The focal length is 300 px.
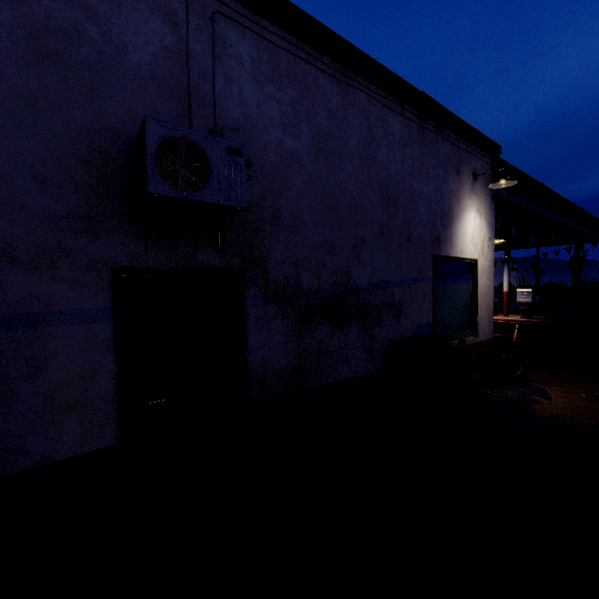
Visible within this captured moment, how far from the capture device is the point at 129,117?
2400 mm

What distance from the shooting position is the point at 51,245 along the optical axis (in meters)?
2.13

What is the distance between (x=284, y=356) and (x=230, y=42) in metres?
3.20

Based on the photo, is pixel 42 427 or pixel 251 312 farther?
pixel 251 312

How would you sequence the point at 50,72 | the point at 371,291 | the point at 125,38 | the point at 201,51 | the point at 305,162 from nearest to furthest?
the point at 50,72, the point at 125,38, the point at 201,51, the point at 305,162, the point at 371,291

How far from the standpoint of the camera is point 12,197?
6.57ft

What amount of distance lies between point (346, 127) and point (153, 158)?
2676 mm

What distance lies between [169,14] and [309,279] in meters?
2.70

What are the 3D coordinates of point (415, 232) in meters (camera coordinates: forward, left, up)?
(4.86, -1.87, 1.08)

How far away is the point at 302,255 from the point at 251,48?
2.15 m

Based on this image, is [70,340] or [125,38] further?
[125,38]

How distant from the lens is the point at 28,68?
2033 mm

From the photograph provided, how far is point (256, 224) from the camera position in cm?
312

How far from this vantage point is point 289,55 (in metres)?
3.30

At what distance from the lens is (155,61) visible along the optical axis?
8.21ft

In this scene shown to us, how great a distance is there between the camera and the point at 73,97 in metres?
2.18

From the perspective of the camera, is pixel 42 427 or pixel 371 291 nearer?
pixel 42 427

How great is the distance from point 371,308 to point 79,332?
334cm

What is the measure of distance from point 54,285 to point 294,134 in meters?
2.74

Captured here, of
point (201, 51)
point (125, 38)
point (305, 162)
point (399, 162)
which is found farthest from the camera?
point (399, 162)

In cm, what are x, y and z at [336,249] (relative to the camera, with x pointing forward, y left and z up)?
(381, -47, 64)

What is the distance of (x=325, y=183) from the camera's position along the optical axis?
3666 mm

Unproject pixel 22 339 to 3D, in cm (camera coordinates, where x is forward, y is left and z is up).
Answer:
(205, 190, -27)
